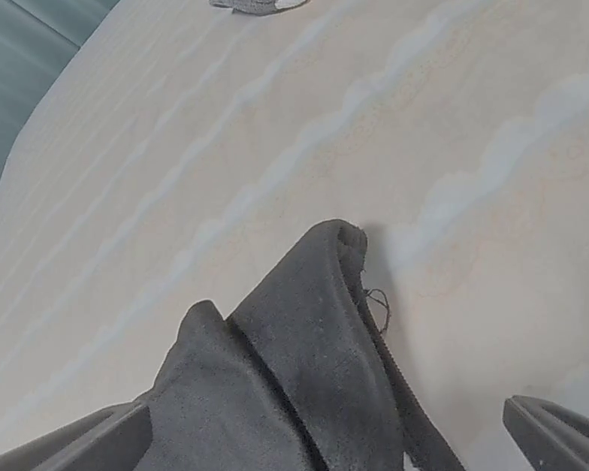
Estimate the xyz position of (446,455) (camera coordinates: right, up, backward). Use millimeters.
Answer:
(43, -64, -99)

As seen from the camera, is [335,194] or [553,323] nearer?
[553,323]

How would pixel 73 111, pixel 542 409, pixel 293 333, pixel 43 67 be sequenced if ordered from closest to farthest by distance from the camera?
1. pixel 542 409
2. pixel 293 333
3. pixel 73 111
4. pixel 43 67

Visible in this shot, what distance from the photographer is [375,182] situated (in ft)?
0.51

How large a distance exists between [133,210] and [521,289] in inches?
10.53

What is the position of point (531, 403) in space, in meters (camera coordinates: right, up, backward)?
(0.055, -0.040, -0.078)

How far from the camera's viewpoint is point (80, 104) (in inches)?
24.02

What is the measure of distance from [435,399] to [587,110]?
0.11 m

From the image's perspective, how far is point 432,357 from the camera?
115 mm

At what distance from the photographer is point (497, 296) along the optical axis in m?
0.11

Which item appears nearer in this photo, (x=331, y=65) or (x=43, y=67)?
(x=331, y=65)

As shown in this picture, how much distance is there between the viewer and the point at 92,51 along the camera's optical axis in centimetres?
83.6

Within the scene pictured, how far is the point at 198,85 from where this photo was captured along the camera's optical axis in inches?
11.84

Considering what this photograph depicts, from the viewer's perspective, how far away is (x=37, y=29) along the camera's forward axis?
1.22 m

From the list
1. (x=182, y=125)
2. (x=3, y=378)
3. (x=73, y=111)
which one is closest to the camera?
(x=182, y=125)

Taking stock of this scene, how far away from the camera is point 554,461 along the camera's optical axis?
0.06 metres

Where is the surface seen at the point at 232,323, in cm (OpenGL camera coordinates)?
(-2.4, -3.4, -15.0)

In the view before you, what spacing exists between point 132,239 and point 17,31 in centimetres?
153.6

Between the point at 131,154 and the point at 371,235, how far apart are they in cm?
27.0

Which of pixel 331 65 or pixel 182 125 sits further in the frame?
pixel 182 125

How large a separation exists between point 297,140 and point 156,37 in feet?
1.28

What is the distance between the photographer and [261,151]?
0.21 m

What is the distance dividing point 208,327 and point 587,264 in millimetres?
132
